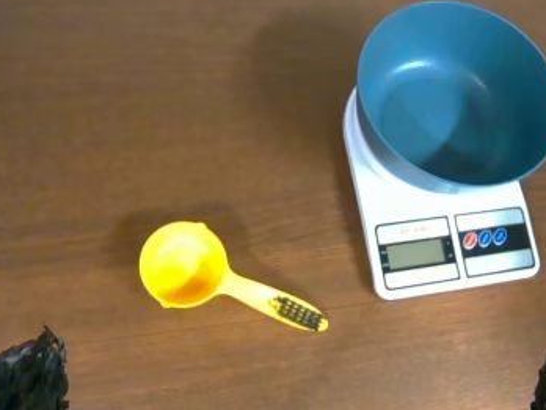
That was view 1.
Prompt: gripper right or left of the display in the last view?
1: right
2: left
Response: 2

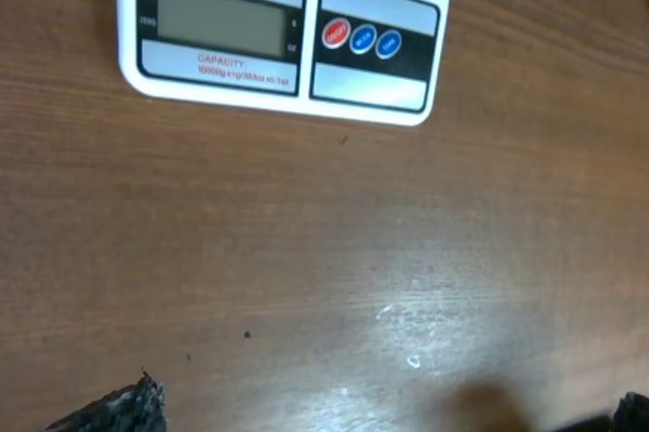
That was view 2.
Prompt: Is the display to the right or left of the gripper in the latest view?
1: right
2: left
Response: 2

